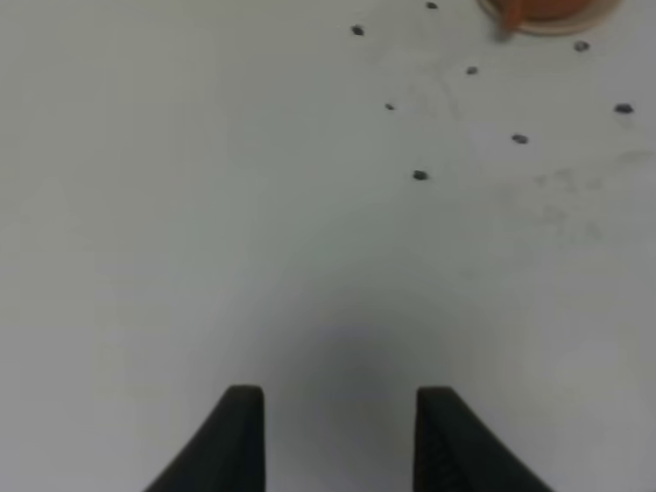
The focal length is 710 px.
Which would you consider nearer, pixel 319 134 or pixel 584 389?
pixel 584 389

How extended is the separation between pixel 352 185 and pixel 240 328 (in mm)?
120

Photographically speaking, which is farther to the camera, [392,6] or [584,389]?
[392,6]

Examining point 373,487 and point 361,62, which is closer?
point 373,487

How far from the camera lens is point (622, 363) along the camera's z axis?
0.395 m

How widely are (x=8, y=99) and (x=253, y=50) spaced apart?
0.193m

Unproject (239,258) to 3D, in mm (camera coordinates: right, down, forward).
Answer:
(-57, 8, 454)

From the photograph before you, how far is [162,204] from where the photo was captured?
48.1cm

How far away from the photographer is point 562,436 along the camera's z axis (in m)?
0.381

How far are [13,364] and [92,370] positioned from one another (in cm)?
5.2

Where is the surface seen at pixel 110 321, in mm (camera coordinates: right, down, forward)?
(-136, 47, 444)

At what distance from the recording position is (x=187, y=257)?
45.9cm

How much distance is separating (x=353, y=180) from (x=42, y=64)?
0.276m

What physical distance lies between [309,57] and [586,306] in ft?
0.869

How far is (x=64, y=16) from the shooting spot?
581 millimetres

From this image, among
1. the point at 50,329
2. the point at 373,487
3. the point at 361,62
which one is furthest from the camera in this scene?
the point at 361,62

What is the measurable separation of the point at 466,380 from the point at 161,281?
198 millimetres

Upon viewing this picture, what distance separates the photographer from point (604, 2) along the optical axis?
51.3cm

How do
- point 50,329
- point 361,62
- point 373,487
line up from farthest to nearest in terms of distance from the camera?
point 361,62 → point 50,329 → point 373,487

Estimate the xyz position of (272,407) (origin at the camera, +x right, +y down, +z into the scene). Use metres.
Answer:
(-0.032, 0.092, 0.406)

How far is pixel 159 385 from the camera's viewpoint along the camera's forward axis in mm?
419

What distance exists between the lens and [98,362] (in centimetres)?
43.1

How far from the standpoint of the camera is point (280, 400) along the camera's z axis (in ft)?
1.335
